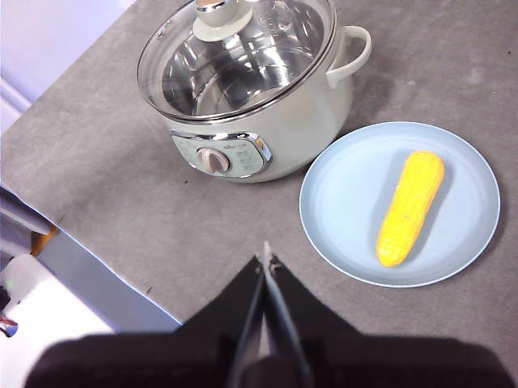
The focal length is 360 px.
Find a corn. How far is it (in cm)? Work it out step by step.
Location: (423, 171)
Opposite edges: (388, 266), (431, 152)
Size in the image = √((431 - 388)² + (266 - 152)²) = 122 px
Actual size ≈ 12.8 cm
Distance from the camera = focal length · actual size / size in the image = 360 · 12.8 / 122 = 37.8 cm
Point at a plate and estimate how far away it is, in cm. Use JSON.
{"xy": [350, 183], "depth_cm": 42.9}
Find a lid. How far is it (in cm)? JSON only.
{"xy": [223, 56], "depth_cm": 49.3}
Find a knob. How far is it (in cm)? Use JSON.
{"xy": [214, 161], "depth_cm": 40.3}
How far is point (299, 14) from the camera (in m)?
0.446
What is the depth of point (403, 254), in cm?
35.0
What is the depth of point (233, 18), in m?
0.388
